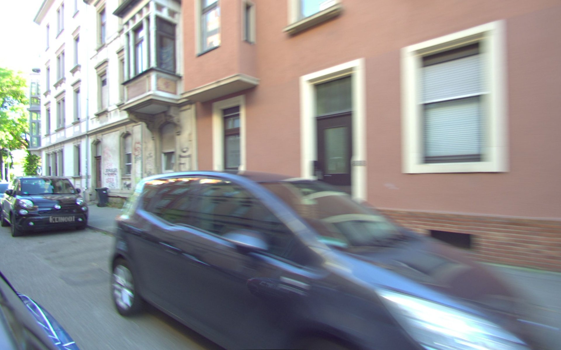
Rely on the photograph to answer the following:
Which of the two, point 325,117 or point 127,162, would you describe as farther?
point 127,162

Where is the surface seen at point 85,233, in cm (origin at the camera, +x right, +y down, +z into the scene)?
(-555, 169, 850)

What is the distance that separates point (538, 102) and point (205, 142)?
25.9ft

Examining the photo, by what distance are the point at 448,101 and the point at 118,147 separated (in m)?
13.8

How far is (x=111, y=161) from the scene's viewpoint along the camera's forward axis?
47.5 ft

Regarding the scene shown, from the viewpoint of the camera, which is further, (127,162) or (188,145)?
(127,162)

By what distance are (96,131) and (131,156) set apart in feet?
13.9

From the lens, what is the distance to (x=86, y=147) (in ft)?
55.5

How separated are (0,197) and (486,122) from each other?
13674 millimetres

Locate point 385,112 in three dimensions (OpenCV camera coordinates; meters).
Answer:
(2.09, -1.14, 5.55)

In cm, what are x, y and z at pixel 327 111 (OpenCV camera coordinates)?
(132, -154, 740)

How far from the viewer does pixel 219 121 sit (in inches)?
352

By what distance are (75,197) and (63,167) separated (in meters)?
15.5

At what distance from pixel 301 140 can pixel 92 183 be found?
14.4 m

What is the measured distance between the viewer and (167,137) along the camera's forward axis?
36.2 ft

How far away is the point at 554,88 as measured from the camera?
13.3ft

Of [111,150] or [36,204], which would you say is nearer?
[36,204]

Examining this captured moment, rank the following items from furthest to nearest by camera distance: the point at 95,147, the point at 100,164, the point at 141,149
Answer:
the point at 95,147, the point at 100,164, the point at 141,149

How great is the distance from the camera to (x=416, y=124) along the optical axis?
17.1ft

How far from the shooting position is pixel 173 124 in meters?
10.1

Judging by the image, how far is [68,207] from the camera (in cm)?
815

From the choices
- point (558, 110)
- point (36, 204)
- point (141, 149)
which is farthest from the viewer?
point (141, 149)

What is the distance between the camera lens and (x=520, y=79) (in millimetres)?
4271
